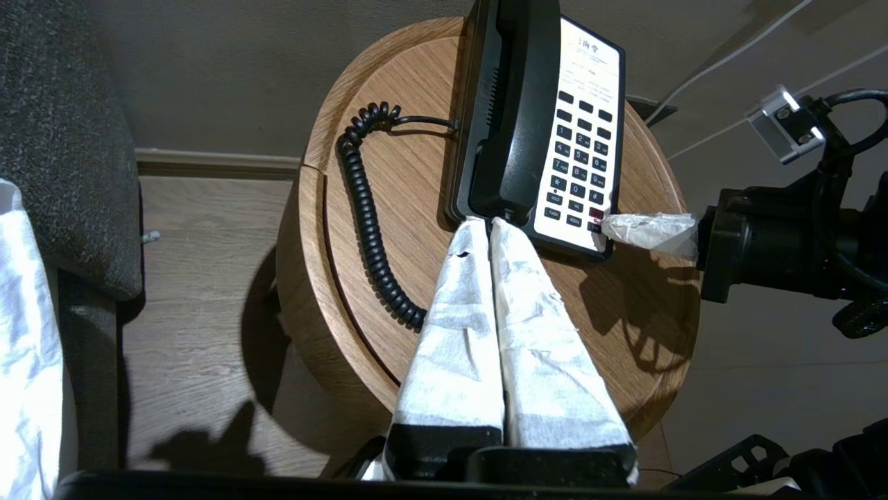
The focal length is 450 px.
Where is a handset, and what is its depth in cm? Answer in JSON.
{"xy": [510, 160], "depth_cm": 31.3}
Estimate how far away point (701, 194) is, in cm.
106.1
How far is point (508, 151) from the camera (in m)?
0.315
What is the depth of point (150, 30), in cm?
48.1
